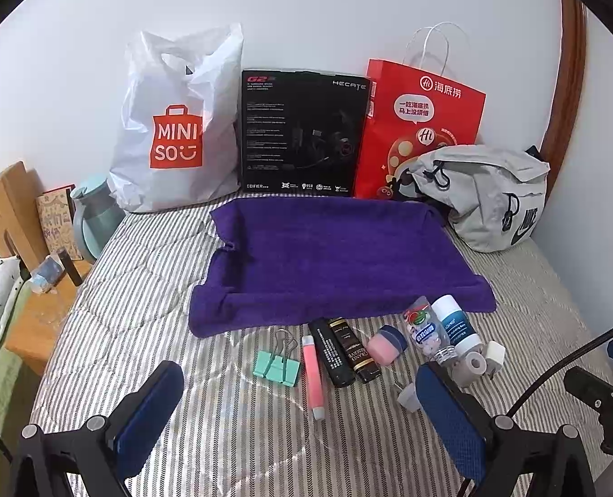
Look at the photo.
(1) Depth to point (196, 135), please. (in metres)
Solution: Estimated at 0.370 metres.
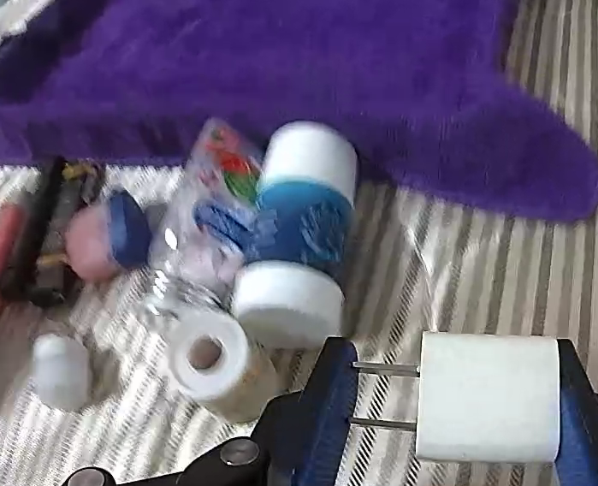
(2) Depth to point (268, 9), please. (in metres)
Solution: Estimated at 0.309 metres.
